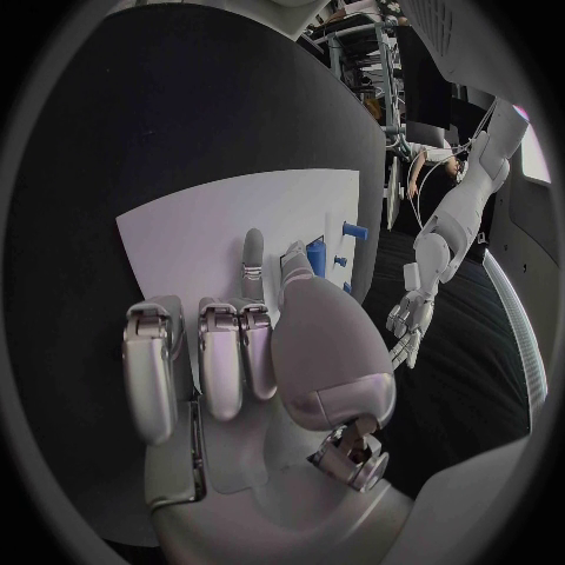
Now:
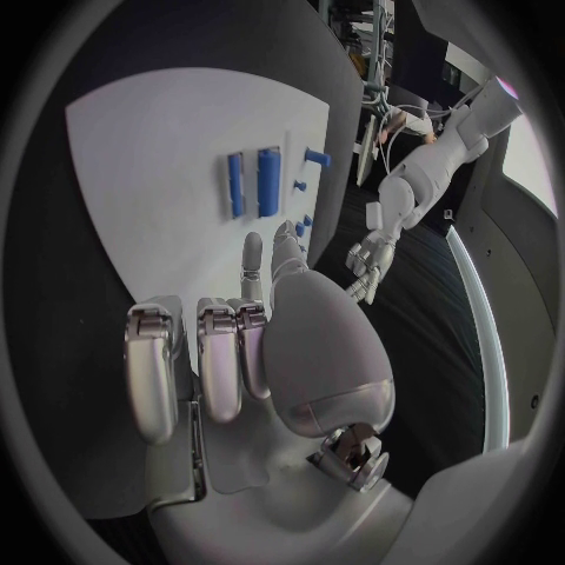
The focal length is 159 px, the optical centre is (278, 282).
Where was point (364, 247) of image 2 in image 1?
[403, 307]
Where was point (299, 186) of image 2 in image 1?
[339, 261]
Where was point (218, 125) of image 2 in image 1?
[268, 227]
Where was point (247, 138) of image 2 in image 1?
[294, 232]
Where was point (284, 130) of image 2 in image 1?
[324, 213]
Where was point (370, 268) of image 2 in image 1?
[411, 330]
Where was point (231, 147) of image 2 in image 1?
[280, 245]
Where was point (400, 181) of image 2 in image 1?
[434, 237]
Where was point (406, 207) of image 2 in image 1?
[443, 263]
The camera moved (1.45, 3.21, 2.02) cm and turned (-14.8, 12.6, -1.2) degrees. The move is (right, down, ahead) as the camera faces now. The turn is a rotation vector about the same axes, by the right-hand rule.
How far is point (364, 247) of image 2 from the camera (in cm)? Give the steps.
Same point in image 1: (403, 307)
Lens distortion: too large to triangulate
Depth ≈ 35.8 cm
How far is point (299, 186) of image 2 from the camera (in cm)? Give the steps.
Same point in image 1: (339, 261)
Lens distortion: too large to triangulate
Depth ≈ 24.0 cm
